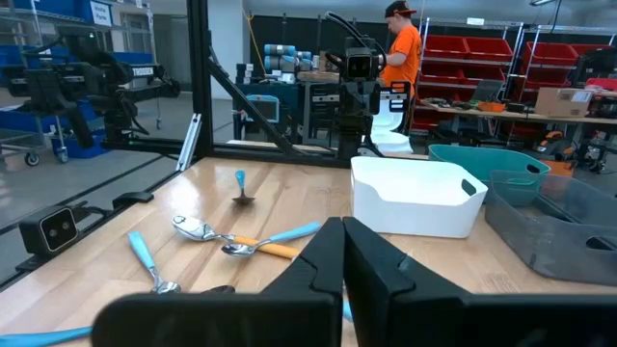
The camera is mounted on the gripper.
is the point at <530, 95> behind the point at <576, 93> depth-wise Yes
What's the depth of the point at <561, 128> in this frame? 2.87 m
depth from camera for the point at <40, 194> 2.66 m
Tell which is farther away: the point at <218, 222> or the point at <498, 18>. The point at <498, 18>
